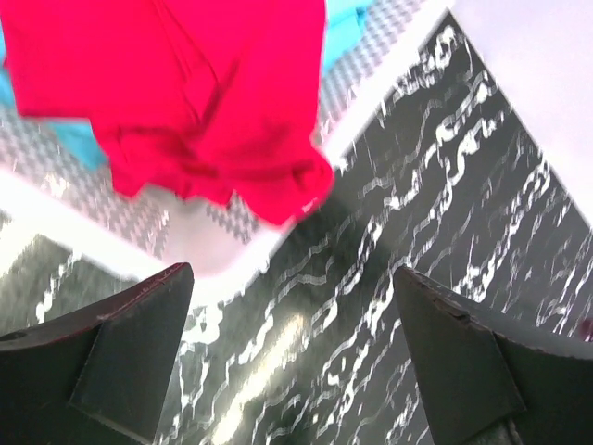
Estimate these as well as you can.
Prompt: Should the hand be moved left or right to match up with the red cloth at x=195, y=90?
A: right
B: left
Response: B

Prompt: In the direction the gripper is pointing, how far off is the red cloth?
A: 17 inches
B: 8 inches
C: 4 inches
Response: C

